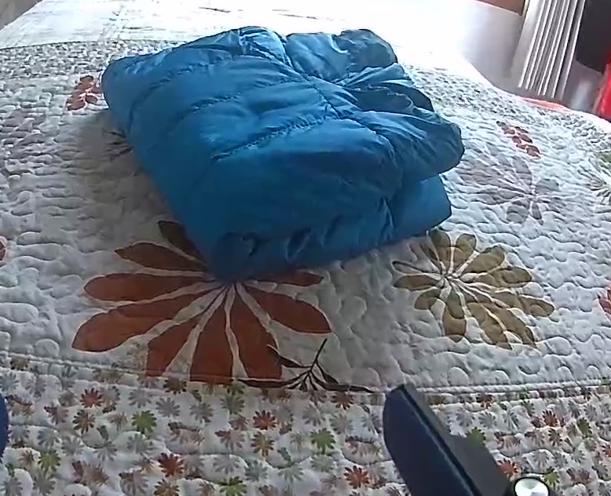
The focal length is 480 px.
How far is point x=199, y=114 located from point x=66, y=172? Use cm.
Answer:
about 16.4 cm
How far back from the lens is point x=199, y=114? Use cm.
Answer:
about 37.2 cm
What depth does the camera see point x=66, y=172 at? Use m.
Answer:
about 0.430 m
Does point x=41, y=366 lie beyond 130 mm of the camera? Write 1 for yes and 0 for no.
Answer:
1
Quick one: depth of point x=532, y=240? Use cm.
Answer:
about 49.3 cm
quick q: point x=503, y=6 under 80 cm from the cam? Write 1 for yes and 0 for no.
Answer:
0
